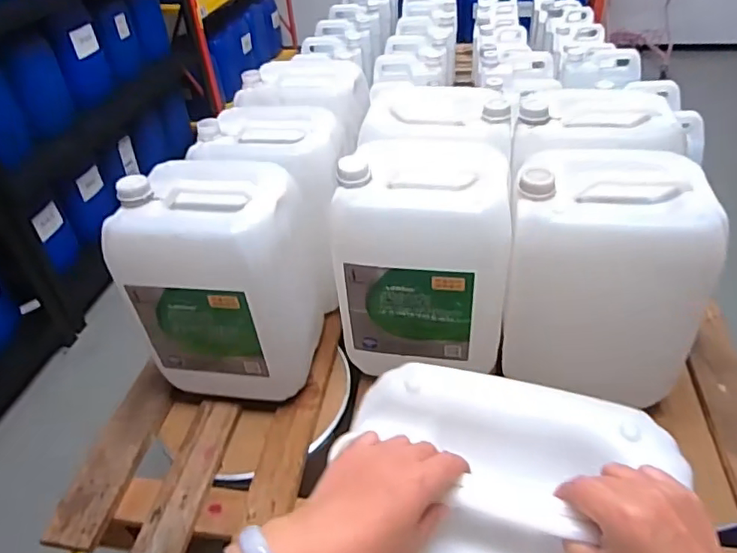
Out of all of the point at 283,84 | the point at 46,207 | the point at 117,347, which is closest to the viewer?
the point at 283,84

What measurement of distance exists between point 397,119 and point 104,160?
194.2cm

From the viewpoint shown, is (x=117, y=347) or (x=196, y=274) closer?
(x=196, y=274)

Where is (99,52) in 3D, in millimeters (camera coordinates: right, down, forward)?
(-1188, -993, 2375)

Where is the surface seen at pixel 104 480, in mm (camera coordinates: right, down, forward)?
(-448, 346, 934)

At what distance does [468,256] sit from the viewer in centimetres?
82.0

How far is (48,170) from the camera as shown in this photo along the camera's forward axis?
2.158m

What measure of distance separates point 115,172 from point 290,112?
181.3 centimetres

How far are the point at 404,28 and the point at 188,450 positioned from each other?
1523mm

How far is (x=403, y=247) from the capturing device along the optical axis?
817 millimetres

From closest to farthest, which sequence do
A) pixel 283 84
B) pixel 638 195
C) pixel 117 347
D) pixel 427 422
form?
pixel 427 422 < pixel 638 195 < pixel 283 84 < pixel 117 347

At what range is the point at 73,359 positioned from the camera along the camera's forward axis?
87.34 inches

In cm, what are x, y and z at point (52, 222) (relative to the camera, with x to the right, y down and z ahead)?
(-126.4, -21.8, 217.5)

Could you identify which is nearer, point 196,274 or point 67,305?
point 196,274

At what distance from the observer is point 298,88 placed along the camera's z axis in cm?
112.7

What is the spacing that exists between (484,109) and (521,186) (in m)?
0.259

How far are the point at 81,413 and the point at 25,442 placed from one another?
0.229 m

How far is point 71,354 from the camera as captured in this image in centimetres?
221.0

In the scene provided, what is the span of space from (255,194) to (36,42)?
5.929 ft

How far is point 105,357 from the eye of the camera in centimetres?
233.7

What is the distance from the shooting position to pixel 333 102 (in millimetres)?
1096

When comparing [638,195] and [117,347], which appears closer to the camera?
[638,195]

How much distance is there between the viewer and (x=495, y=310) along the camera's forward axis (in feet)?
2.844
